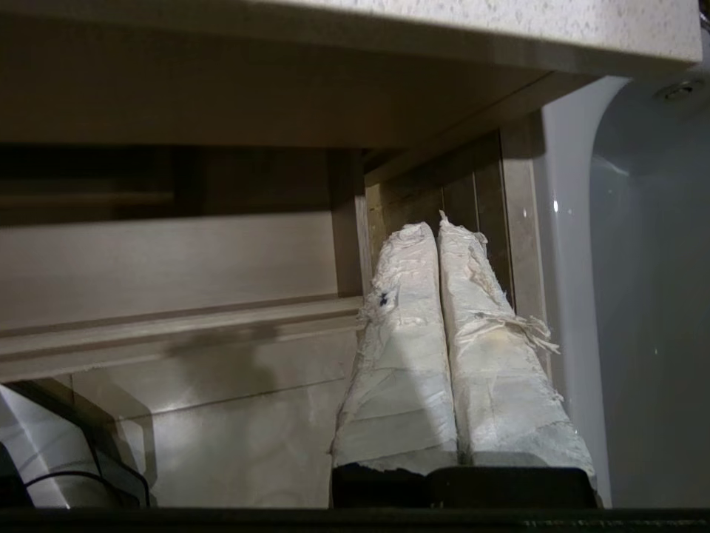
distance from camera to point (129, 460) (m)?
Point (129, 460) sits about 0.981 meters away.

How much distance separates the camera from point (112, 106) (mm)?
It's about 376 millimeters away.

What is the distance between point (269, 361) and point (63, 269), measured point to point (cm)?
I get 49.6 centimeters.

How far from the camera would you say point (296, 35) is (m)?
I'd say 0.248 meters.

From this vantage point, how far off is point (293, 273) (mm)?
The camera is 825 millimeters from point (293, 273).

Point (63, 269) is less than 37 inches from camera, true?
yes

